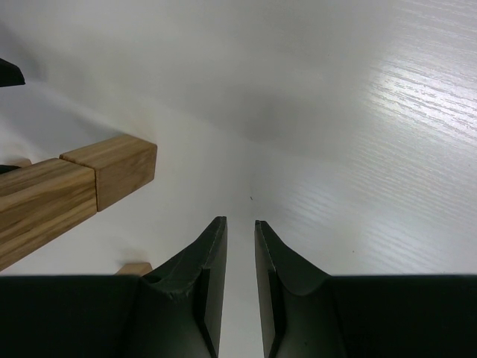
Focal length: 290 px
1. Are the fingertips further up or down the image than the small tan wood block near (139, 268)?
Up.
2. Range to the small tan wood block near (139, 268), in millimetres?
Approximately 261 mm.
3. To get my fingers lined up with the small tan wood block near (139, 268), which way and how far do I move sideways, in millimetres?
Left: 90 mm.
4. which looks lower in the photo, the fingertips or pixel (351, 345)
Pixel (351, 345).
